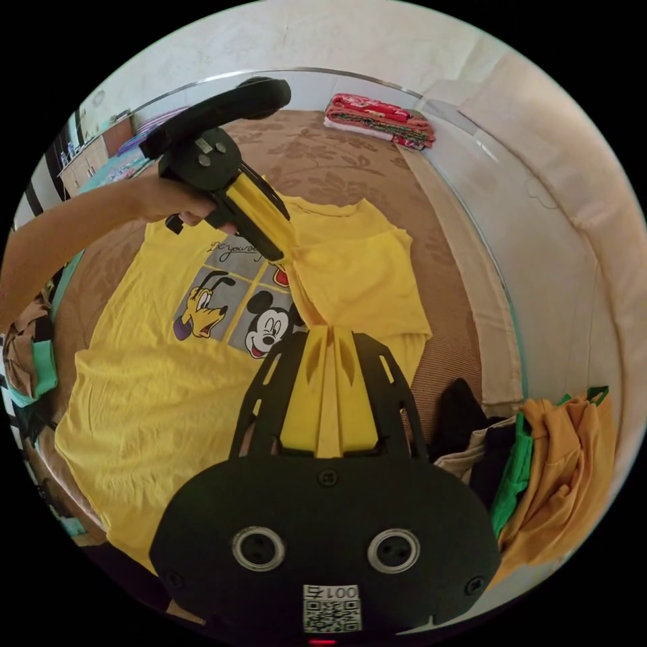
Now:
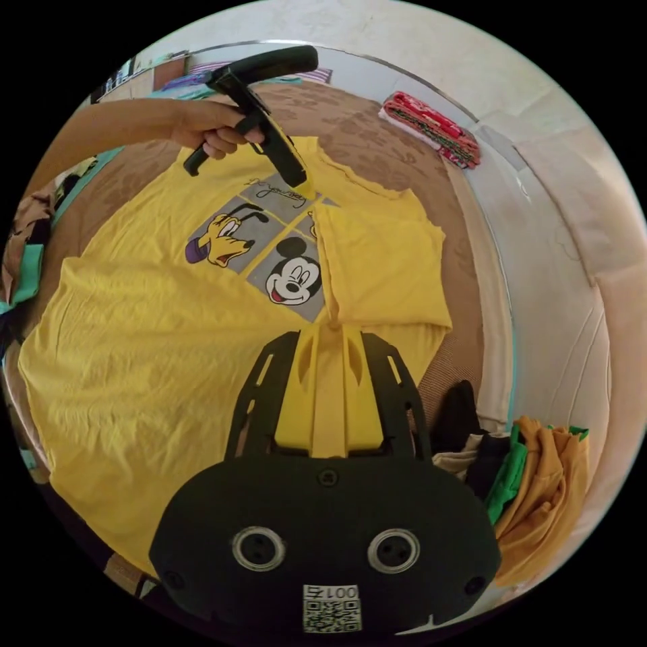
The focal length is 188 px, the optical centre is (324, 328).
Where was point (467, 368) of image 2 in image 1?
[460, 364]
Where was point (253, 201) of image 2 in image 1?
[218, 267]
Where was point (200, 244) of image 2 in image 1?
[184, 321]
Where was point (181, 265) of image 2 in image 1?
[174, 343]
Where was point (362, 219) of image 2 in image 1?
[320, 251]
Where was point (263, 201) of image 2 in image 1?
[226, 264]
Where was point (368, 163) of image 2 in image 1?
[320, 184]
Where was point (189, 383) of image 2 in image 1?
[205, 439]
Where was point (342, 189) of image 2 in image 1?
[297, 224]
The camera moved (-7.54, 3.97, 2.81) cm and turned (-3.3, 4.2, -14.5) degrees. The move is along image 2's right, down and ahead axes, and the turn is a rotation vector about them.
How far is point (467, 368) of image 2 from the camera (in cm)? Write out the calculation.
Same point in image 1: (460, 364)
Lens distortion: too large to triangulate
Estimated depth ≈ 36.8 cm
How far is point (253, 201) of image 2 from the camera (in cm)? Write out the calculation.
Same point in image 1: (218, 267)
Lens distortion: too large to triangulate
Estimated depth ≈ 31.5 cm
